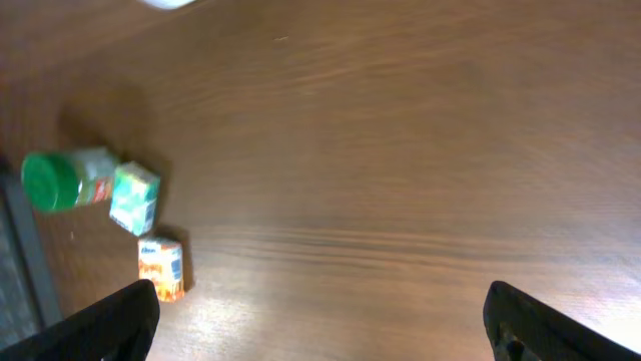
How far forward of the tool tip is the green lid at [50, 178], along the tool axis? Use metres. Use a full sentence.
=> Ignoring sideways offset, the green lid at [50, 178] is ahead of the fingertips along the gripper's axis by 0.247 m.
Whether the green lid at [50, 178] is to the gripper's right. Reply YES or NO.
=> NO
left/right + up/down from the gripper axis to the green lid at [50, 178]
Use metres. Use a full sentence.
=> The in-plane displacement from the gripper axis to the green lid at [50, 178] amounts to 0.295 m left and 0.075 m down.
